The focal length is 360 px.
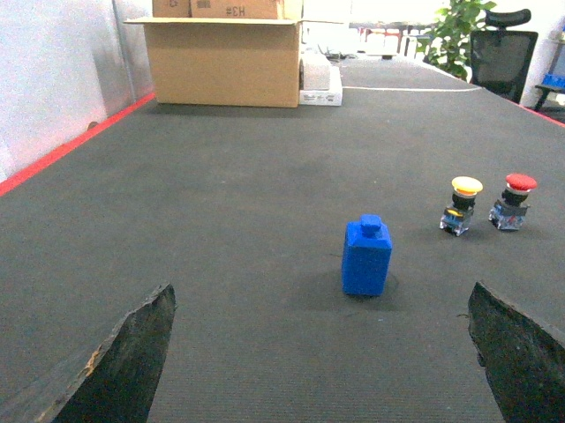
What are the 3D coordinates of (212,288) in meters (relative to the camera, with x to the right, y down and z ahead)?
(-0.091, 0.080, 0.416)

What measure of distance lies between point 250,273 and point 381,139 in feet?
1.950

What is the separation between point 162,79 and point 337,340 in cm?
102.3

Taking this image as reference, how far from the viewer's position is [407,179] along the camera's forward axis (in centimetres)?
68.9

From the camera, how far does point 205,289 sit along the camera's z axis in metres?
0.416

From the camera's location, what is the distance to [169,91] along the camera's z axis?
1.111m

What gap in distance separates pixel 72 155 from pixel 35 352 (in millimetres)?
558

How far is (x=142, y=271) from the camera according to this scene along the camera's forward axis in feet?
1.444

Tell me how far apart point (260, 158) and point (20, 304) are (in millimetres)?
499

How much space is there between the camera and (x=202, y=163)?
0.741 meters

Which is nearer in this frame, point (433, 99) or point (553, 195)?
point (553, 195)

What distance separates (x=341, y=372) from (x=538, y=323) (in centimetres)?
27.5

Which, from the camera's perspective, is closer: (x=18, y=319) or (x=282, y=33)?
(x=18, y=319)

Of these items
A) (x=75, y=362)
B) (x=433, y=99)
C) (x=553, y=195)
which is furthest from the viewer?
(x=433, y=99)

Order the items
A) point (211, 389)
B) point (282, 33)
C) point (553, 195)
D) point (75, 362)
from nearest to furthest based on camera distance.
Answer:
point (75, 362), point (211, 389), point (553, 195), point (282, 33)

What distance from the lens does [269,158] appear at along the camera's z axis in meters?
0.771

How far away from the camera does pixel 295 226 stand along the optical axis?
0.535 m

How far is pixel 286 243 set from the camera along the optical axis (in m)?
0.495

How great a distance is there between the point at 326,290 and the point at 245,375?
13.8cm

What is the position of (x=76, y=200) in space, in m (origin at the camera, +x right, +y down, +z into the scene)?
(-0.360, -0.033, 0.598)

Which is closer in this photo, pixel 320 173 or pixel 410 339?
pixel 410 339

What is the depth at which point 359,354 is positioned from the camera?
13.45 inches

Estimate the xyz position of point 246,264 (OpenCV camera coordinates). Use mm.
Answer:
(-56, 57, 454)
